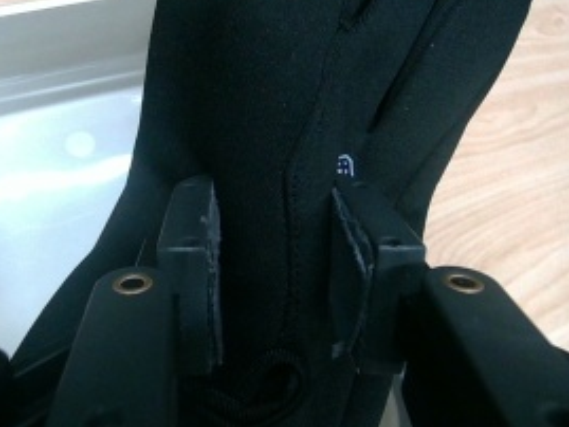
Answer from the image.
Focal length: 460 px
[request] I'm checking: pixel <240, 201> further than 0.04 meters from the camera? Yes or no?
[reply] Yes.
[request] Estimate the depth separation of pixel <432, 218> relative to the black glove @ <320, 85>. I need it in metres.
[reply] Pixel <432, 218> sits 0.207 meters further back.
[request] Estimate the distance from the camera to pixel <506, 134>. I need it in metres.
[reply] Estimated at 0.346 meters.
